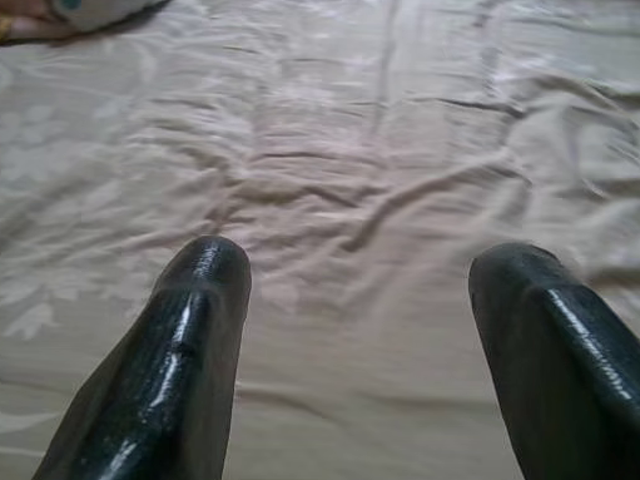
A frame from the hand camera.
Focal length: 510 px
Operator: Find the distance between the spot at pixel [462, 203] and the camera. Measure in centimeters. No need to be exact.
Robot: about 46 cm
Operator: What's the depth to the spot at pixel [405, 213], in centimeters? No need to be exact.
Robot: about 45 cm
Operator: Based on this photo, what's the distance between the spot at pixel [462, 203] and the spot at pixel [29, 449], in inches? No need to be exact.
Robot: about 15 in
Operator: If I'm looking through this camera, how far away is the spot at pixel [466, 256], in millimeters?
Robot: about 412 mm
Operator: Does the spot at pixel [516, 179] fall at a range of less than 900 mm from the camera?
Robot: yes
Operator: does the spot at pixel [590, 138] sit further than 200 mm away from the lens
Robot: yes
